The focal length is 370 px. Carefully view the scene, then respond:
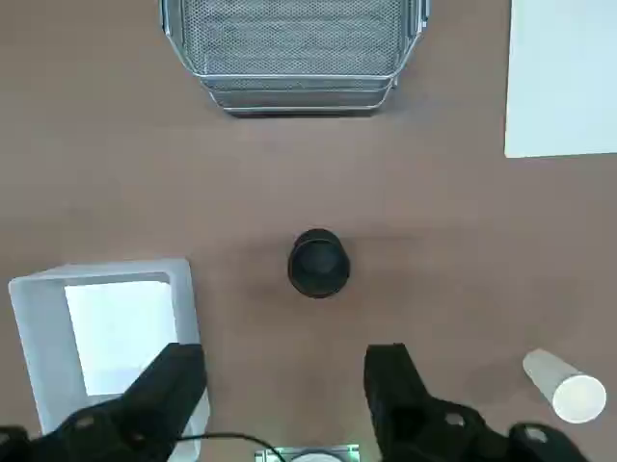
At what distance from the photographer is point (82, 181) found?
605 millimetres

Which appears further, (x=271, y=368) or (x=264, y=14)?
(x=271, y=368)

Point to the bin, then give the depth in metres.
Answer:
[117,332], 0.654 metres

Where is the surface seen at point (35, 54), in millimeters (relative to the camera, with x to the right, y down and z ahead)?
(-426, -279, 571)

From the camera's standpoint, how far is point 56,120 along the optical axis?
588 millimetres

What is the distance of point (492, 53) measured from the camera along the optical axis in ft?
1.86

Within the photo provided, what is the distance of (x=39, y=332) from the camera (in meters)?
0.58

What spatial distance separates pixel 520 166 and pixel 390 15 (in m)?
0.34

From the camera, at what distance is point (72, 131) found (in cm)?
59.1

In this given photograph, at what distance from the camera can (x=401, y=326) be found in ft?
2.13

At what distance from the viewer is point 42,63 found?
573mm

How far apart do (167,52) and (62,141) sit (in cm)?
22.2

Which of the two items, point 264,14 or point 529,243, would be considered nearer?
point 264,14

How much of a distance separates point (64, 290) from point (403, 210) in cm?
59.3

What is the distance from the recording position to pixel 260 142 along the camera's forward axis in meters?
0.59

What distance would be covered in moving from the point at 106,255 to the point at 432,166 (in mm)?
561

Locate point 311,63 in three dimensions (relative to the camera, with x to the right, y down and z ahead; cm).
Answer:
(0.0, -19.8, 42.7)
